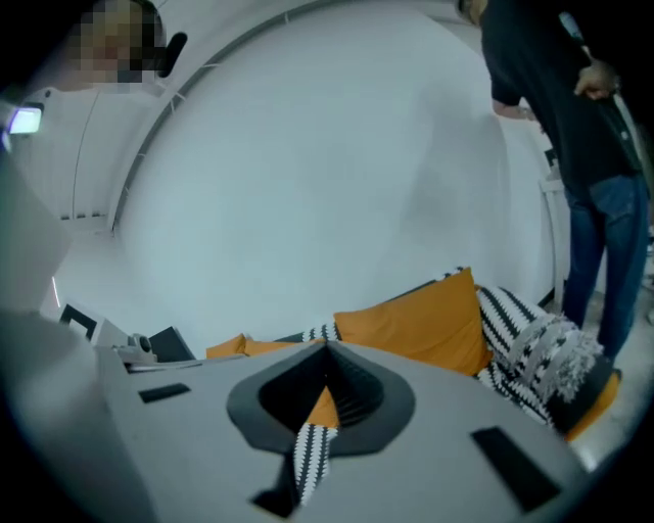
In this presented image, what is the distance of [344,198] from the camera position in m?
0.607

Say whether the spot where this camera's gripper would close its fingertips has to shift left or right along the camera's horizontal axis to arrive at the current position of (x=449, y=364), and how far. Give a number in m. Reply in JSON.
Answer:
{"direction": "right", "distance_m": 0.403}

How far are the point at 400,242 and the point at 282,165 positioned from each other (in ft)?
2.035

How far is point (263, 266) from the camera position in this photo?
73.2 cm

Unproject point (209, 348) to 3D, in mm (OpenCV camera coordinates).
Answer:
(-812, 574, 833)

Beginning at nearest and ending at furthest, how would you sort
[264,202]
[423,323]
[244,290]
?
[423,323] → [264,202] → [244,290]

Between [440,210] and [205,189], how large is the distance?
121.6 centimetres

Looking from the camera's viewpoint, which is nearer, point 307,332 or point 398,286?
point 398,286

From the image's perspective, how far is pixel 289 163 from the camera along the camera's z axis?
2.009ft

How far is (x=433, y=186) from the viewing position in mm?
525

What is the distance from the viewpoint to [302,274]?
2.307 ft

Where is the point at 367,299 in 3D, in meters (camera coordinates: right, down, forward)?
(0.176, 0.153, 0.669)

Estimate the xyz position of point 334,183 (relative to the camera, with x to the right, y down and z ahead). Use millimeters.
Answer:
(28, -345, 602)

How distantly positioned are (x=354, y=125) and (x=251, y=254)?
775mm

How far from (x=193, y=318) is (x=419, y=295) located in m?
1.467

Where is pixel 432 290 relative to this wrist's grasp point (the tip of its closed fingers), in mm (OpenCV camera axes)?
(367, 33, 362)

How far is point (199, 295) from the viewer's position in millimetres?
873

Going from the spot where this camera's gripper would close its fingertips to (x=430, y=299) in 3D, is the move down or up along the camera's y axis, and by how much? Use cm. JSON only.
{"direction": "down", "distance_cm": 6.2}

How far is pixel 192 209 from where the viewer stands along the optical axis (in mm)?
756

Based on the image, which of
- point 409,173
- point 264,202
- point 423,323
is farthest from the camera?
point 264,202

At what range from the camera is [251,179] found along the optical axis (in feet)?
2.148

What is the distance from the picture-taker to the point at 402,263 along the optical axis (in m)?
0.610

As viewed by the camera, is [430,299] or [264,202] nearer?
[430,299]

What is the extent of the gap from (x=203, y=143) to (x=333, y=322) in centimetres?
131.2

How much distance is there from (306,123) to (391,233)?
64.1 cm

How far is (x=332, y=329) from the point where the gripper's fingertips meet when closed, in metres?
0.618
